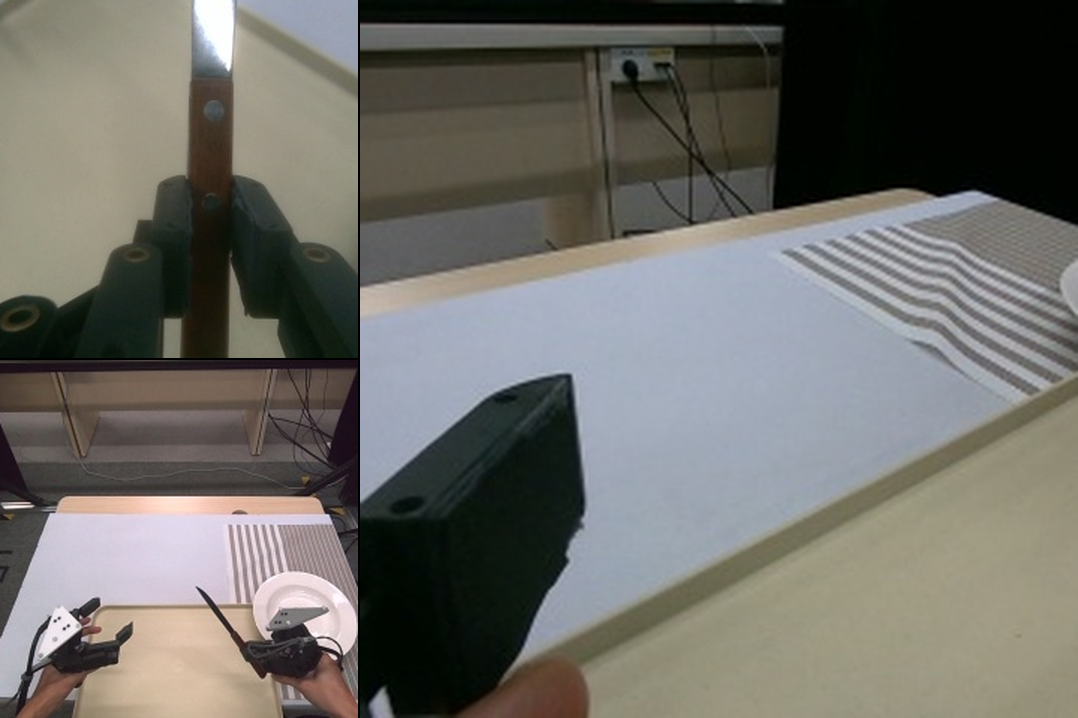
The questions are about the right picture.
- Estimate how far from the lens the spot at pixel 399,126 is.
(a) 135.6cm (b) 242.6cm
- a
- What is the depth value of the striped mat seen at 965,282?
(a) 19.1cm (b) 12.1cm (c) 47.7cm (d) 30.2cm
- c
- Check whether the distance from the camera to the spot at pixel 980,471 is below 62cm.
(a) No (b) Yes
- b
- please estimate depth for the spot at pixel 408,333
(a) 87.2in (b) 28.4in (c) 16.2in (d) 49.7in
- c
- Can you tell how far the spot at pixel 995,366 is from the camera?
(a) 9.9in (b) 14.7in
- b
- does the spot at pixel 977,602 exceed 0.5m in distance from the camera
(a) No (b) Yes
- a
